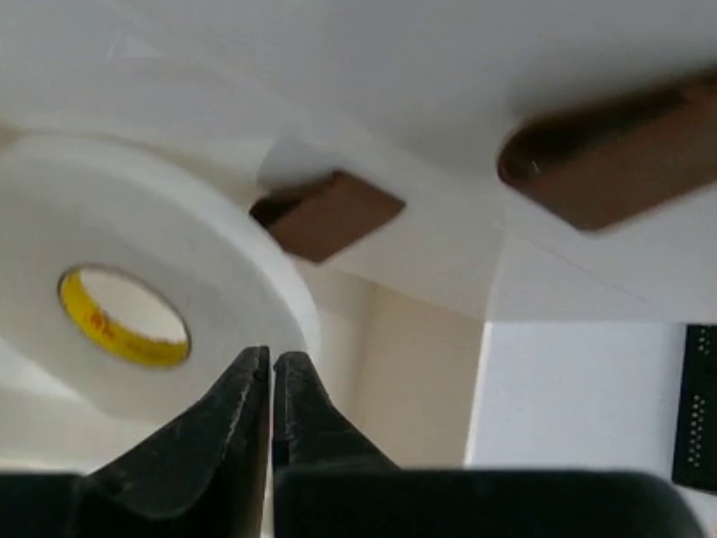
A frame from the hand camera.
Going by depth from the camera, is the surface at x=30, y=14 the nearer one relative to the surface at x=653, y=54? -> No
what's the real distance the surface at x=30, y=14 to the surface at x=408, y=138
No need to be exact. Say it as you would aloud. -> Sixty-seven millimetres
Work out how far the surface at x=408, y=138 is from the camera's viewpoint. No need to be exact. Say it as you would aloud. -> One hundred twenty-four millimetres
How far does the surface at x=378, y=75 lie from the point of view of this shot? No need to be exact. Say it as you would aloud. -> One hundred six millimetres
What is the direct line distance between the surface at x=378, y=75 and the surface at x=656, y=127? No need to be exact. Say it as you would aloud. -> Forty millimetres
